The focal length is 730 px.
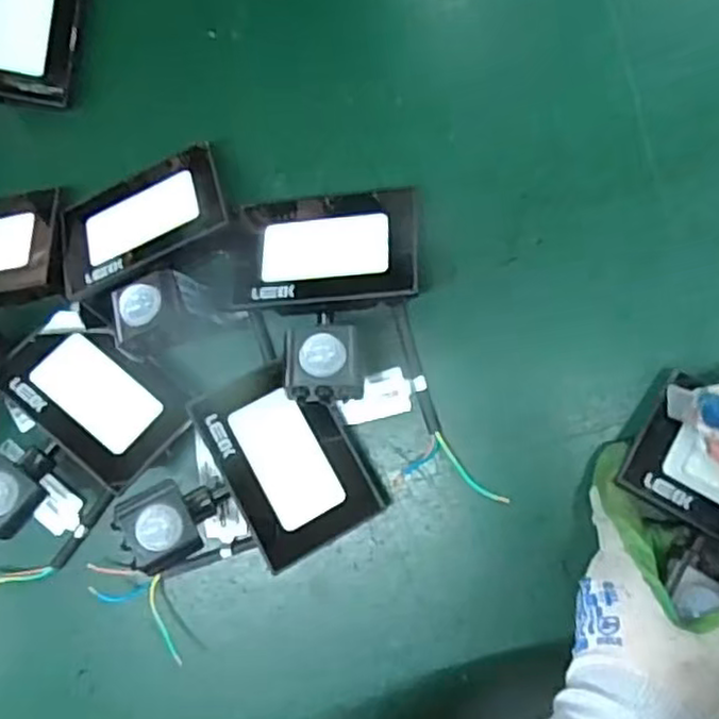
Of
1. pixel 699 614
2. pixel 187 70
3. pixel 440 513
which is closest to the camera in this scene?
pixel 699 614

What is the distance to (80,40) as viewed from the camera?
47.9 centimetres

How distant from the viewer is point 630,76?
17.07 inches

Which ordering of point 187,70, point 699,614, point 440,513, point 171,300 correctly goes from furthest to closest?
point 187,70
point 440,513
point 171,300
point 699,614

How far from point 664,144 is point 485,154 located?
10.2cm

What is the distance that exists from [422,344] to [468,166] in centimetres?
11.2

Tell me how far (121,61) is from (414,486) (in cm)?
33.4

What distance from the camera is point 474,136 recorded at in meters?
0.45

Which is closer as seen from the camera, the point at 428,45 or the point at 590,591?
the point at 590,591

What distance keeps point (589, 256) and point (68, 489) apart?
0.36 metres

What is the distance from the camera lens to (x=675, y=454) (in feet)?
1.30

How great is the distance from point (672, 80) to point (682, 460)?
0.22 meters

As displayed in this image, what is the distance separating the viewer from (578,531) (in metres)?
0.43

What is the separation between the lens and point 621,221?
42.9 centimetres

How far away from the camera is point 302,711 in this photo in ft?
1.43

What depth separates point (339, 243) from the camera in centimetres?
43.2

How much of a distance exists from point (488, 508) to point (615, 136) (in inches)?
9.11

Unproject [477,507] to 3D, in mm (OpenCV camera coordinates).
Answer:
(69, 88, 433)

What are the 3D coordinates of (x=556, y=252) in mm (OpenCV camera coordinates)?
(118, -64, 438)

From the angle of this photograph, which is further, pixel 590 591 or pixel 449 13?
pixel 449 13

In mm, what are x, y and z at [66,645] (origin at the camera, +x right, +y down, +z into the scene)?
(-190, 185, 476)

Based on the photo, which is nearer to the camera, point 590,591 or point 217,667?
point 590,591

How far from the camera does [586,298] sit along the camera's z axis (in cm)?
43.6
